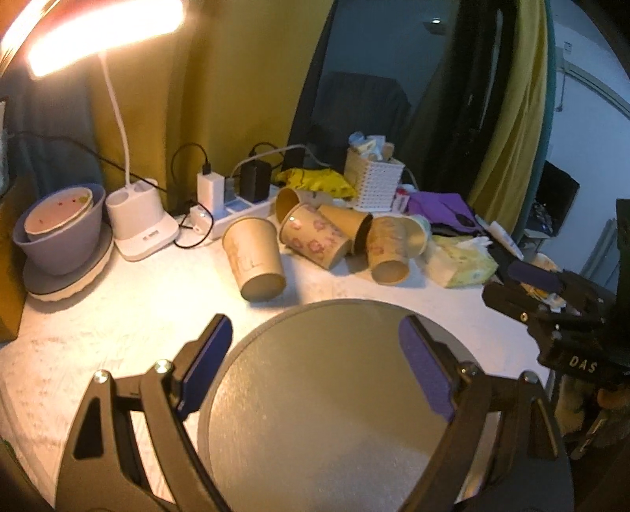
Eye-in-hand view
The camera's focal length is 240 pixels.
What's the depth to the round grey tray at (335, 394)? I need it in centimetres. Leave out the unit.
19.4
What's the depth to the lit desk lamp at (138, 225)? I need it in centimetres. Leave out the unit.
28.8
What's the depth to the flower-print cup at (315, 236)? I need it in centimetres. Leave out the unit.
31.4
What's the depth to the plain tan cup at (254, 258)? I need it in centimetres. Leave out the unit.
24.8
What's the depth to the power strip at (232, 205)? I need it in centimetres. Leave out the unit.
38.1
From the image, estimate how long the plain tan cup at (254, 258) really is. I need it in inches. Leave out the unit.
3.9
